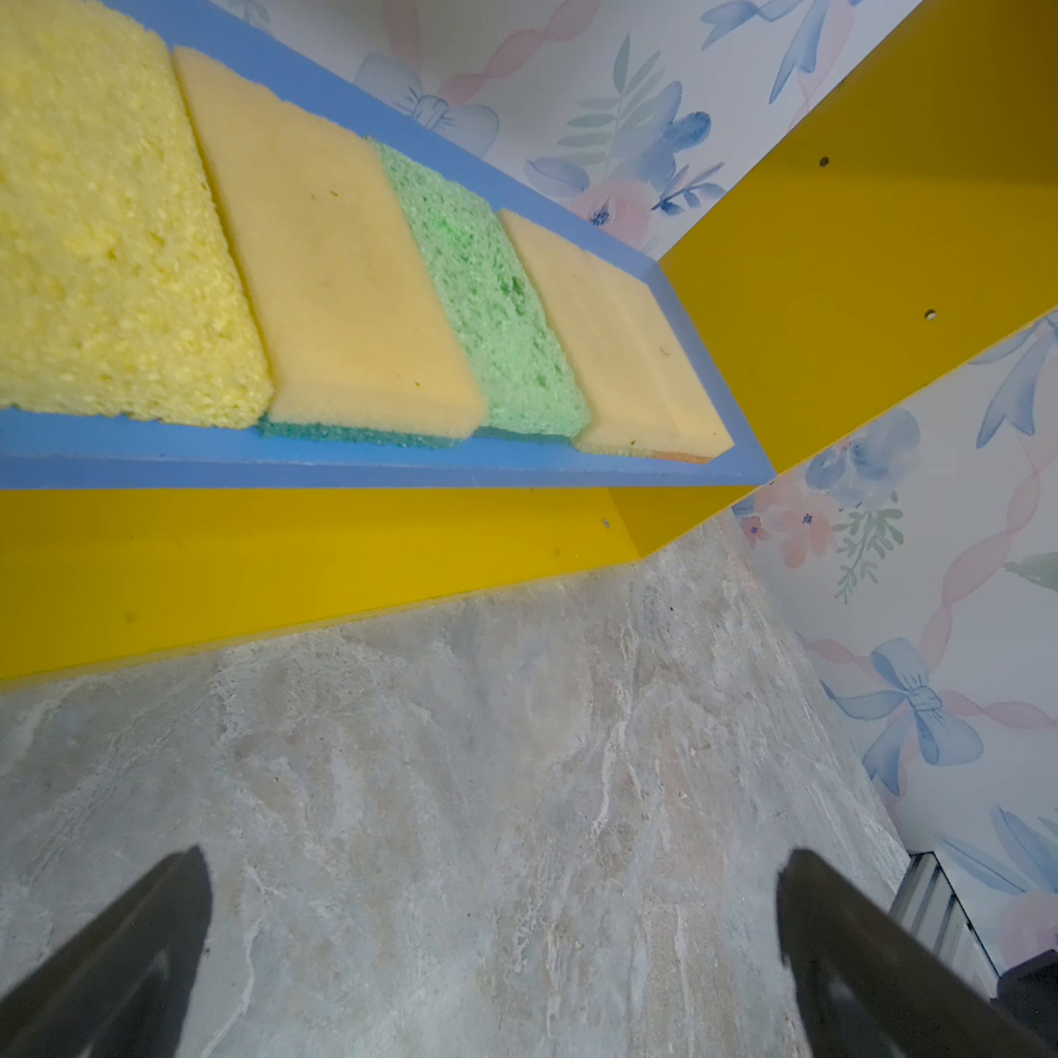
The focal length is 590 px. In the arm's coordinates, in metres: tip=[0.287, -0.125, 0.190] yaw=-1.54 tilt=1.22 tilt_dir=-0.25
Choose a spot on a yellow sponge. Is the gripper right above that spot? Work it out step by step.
Yellow sponge: pixel (655, 416)
Going straight down, the gripper lands at: (167, 974)
Error right in the picture ≈ 0.116 m
Error up in the picture ≈ 0.203 m
Picture right, in the arm's axes = (cos(yaw), sin(yaw)) = (cos(-1.54), sin(-1.54)) = (0.031, -1.000)
Picture up, in the arm's axes = (-sin(yaw), cos(yaw)) = (1.000, 0.031)
Move = error right * picture right + error up * picture up = 0.116 * (0.031, -1.000) + 0.203 * (1.000, 0.031) = (0.207, -0.110) m
Goal = tip + move = (0.287, -0.125) + (0.207, -0.110) = (0.494, -0.235) m
Length of the move = sqrt(0.207^2 + (-0.110)^2) = 0.234 m
Lined up (within 0.02 m)? 0.234 >= 0.02, so no
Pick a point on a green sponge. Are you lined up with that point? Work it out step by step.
Green sponge: pixel (484, 288)
Going straight down, the gripper lands at: (167, 974)
Error right in the picture ≈ 0.012 m
Error up in the picture ≈ 0.200 m
Picture right, in the arm's axes = (cos(yaw), sin(yaw)) = (cos(-1.54), sin(-1.54)) = (0.031, -1.000)
Picture up, in the arm's axes = (-sin(yaw), cos(yaw)) = (1.000, 0.031)
Move = error right * picture right + error up * picture up = 0.012 * (0.031, -1.000) + 0.200 * (1.000, 0.031) = (0.200, -0.006) m
Goal = tip + move = (0.287, -0.125) + (0.200, -0.006) = (0.487, -0.131) m
Length of the move = sqrt(0.200^2 + (-0.006)^2) = 0.200 m
Lined up (within 0.02 m)? 0.200 >= 0.02, so no
